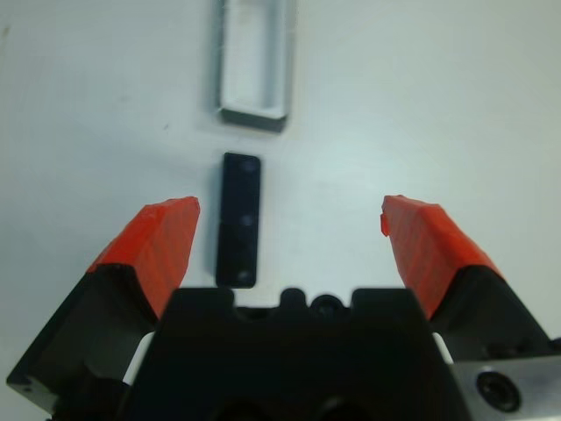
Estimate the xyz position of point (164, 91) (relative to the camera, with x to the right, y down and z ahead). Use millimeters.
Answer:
(-85, -93, 179)

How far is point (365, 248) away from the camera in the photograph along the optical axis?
21.9 centimetres

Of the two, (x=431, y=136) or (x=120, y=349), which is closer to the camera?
(x=120, y=349)

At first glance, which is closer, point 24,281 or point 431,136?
point 24,281

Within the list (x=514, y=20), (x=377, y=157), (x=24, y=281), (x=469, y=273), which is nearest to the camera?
(x=469, y=273)

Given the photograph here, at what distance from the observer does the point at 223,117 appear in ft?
0.594

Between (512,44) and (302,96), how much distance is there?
0.875 ft

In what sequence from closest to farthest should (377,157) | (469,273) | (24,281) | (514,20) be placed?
(469,273) < (24,281) < (377,157) < (514,20)

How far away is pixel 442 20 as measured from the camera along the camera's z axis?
0.830 feet

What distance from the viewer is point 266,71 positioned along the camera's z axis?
0.622 ft

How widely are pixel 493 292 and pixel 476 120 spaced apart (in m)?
0.265

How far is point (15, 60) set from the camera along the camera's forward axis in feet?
0.503

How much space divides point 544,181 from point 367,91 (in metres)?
0.233

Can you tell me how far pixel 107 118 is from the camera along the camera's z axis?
0.168m

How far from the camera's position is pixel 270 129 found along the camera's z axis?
0.195 m

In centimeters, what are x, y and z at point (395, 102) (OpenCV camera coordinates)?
(9.5, -11.2, 23.3)

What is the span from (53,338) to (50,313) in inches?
5.63

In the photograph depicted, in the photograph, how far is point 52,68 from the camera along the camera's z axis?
0.524 feet

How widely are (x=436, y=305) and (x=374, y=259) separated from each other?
0.143 m

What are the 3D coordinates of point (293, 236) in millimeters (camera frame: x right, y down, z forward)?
(3, 7, 202)

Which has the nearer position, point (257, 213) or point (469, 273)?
point (469, 273)

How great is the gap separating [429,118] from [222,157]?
0.194 m

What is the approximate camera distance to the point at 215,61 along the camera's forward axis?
18.9cm
